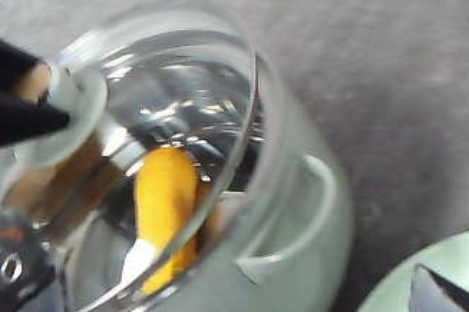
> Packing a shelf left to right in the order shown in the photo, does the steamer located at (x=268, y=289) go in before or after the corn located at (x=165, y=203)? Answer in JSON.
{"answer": "after"}
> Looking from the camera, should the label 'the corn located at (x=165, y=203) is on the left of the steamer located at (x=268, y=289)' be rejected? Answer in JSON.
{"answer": "no"}
